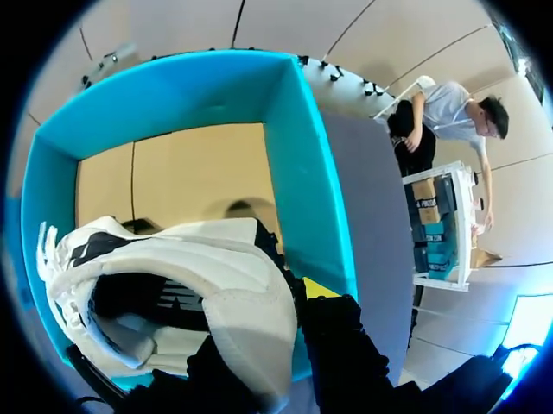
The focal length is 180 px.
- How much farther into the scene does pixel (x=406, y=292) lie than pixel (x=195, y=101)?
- 18.2 centimeters
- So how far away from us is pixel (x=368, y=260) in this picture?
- 31.1 centimeters
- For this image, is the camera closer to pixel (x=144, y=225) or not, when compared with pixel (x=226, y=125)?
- Yes
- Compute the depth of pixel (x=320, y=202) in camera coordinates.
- 14.5 centimeters
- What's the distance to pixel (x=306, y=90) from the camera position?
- 13.5 centimeters
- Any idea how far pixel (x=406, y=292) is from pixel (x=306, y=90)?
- 46.6 centimeters
